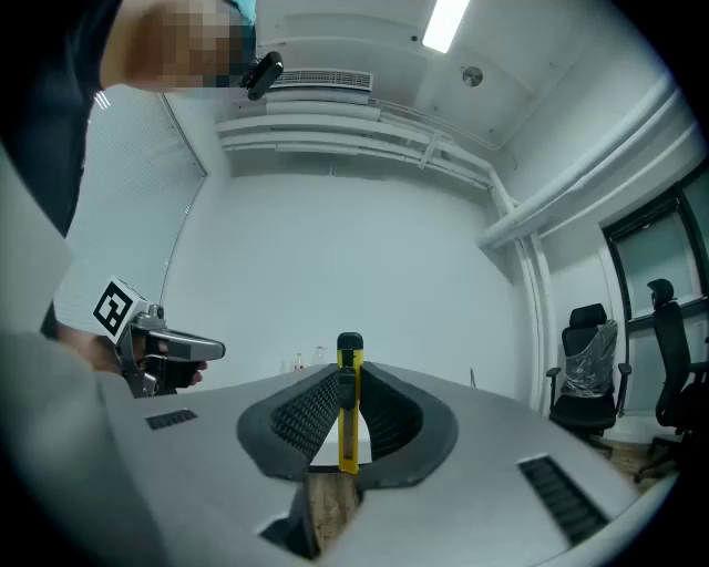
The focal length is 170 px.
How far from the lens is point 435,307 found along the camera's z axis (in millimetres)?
1368

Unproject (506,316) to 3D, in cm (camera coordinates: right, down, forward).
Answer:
(171.6, 41.0, 148.2)

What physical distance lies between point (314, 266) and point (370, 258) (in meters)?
0.472

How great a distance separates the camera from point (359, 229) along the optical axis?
1.468 meters

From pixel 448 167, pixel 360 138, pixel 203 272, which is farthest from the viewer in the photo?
pixel 448 167

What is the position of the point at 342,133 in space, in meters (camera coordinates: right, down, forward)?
(-0.115, -1.431, 1.323)

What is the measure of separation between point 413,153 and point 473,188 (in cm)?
128.2

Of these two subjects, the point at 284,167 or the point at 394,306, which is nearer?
the point at 394,306

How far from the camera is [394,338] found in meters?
1.236

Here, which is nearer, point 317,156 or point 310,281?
point 310,281

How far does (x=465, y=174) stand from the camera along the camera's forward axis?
156.4 cm

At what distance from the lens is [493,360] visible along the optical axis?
1.307 meters

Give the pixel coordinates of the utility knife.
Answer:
[348,399]

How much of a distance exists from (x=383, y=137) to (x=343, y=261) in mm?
1388

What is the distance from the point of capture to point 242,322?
1063 mm

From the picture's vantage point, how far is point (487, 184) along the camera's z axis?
162.4cm

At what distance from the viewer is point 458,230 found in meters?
1.692

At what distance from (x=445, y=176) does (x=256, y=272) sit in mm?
2630
